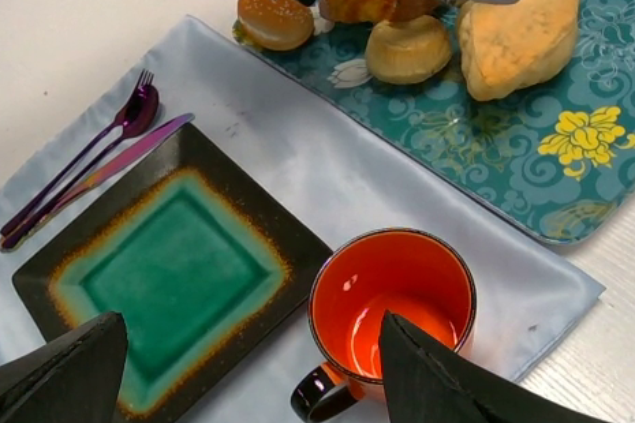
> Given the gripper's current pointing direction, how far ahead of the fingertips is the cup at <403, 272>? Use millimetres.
Along where the gripper points, the separation between its tips and the cup at <403, 272> is 125 millimetres.
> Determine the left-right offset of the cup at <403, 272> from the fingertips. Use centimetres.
The lateral move that lines the hand up with the cup at <403, 272> is 8.5 centimetres to the right.
